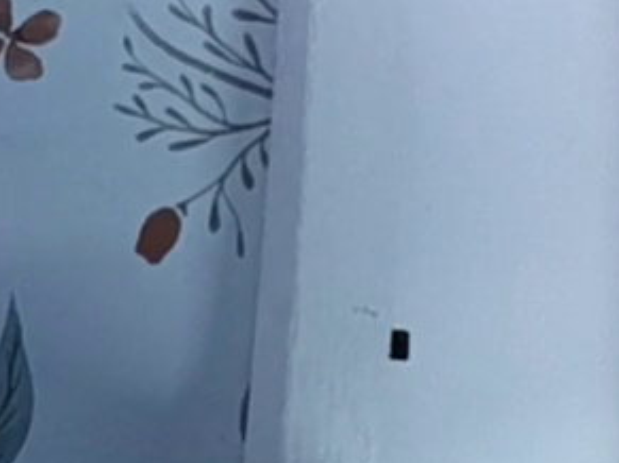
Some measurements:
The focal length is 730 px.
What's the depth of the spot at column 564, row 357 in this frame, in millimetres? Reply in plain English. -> I'd say 112 mm.
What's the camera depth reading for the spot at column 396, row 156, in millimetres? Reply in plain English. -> About 104 mm from the camera.
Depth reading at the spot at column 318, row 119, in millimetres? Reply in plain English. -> That's 101 mm.
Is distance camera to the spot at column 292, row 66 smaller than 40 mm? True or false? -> false
